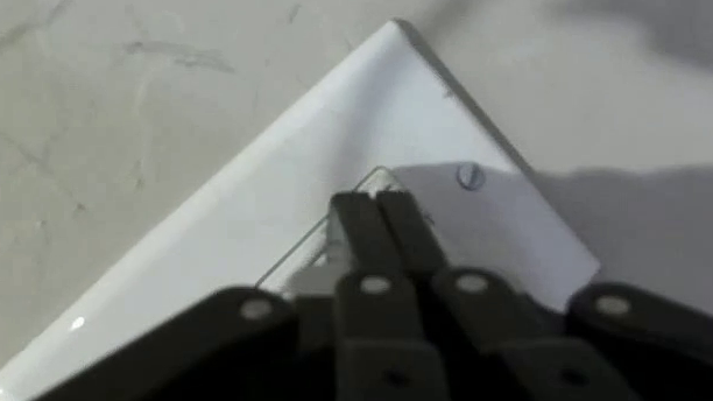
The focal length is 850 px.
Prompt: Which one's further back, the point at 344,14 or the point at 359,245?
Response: point at 344,14

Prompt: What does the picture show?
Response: A dark robotic gripper is reaching toward a white plate, likely a switch plate, on a pale wall-like surface.

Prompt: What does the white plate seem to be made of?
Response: White plastic, it seems.

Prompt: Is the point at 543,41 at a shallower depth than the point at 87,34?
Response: no

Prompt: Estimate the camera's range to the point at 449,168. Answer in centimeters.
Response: 21.0

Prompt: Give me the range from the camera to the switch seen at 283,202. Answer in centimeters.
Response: 19.7

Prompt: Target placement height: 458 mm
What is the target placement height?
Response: 458 mm

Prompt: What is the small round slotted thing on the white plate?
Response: It is a screw.

